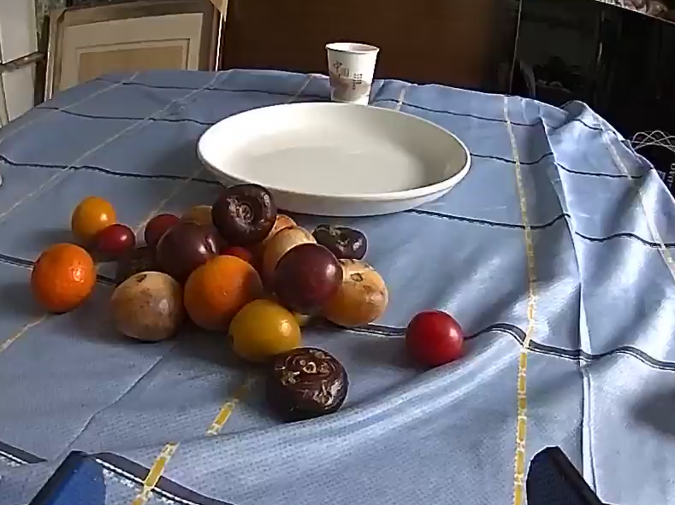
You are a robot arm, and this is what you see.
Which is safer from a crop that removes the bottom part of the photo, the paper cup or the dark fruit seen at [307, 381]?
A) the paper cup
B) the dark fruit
A
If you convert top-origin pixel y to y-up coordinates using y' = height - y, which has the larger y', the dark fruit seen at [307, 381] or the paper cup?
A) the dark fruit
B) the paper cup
B
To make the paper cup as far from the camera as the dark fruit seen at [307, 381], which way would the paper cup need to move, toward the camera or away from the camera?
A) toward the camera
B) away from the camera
A
